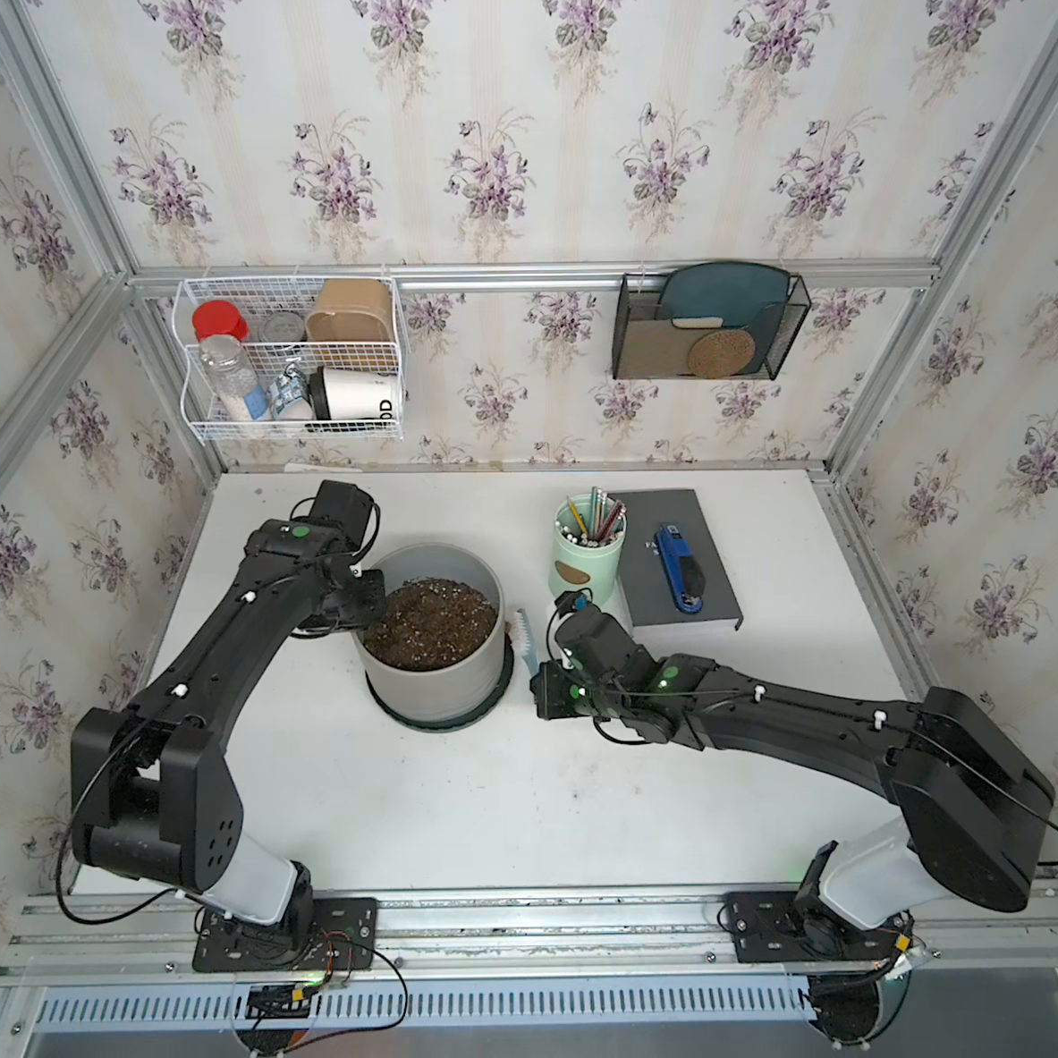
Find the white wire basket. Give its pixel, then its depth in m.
(260, 364), 0.958 m
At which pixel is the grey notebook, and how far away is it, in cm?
(673, 573), 101.0 cm
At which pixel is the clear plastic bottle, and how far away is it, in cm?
(229, 372), 87.2 cm
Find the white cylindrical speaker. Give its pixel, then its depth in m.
(334, 394), 0.942 m
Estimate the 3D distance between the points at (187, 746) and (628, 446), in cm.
97.9
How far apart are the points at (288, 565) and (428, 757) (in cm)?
42.6
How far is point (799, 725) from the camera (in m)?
0.518
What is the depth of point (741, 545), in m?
1.102
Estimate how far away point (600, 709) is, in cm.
70.1
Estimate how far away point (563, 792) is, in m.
0.855
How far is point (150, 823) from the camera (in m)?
0.447
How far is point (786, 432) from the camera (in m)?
1.232
